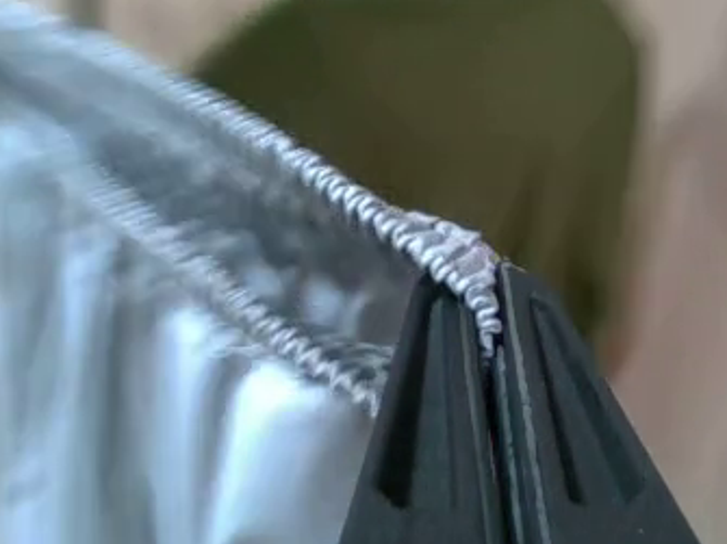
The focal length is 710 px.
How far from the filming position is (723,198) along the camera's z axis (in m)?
0.59

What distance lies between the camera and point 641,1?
0.58 metres

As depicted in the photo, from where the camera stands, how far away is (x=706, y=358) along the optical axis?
647mm

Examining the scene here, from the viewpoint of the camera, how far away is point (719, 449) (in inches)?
26.38

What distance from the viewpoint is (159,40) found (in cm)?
87.0

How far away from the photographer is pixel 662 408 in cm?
68.6

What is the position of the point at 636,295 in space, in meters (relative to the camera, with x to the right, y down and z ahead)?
(0.265, 0.023, 0.661)

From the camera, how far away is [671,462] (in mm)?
702

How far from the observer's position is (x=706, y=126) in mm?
584

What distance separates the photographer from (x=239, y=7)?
0.78m
